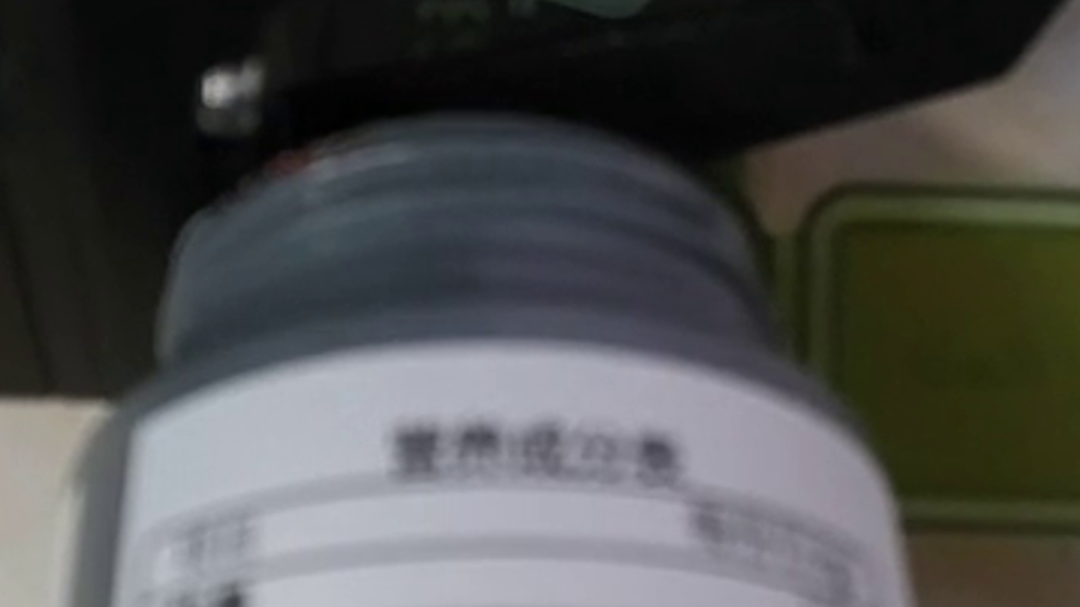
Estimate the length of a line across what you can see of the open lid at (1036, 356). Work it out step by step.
Actual span ≈ 2.9 cm
Opposite edges: (1029, 534), (1043, 191)
Span in pixels = √((1043 − 1029)² + (534 − 191)²) = 343 px
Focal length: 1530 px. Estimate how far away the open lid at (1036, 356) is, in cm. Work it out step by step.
Distance from the camera = focal length × actual span ÷ span in pixels = 1530 × 2.9 ÷ 343 = 12.9 cm
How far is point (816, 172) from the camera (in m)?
0.15
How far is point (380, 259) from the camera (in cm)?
8.4
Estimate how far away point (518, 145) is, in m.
0.09
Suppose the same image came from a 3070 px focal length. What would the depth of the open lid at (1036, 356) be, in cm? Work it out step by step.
Distance from the camera = focal length × actual span ÷ span in pixels = 3070 × 2.9 ÷ 343 = 26.0 cm
